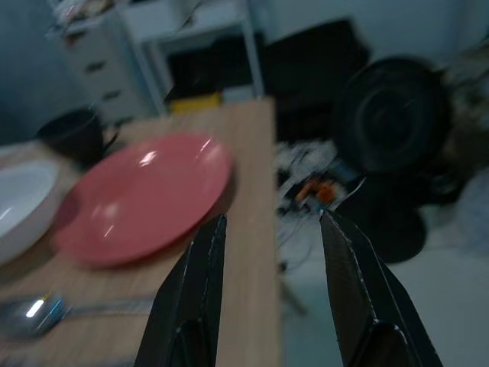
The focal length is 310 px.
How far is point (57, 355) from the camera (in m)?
0.258
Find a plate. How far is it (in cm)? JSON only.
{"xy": [134, 198], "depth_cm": 39.4}
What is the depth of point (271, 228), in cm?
30.9
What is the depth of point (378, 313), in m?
0.066
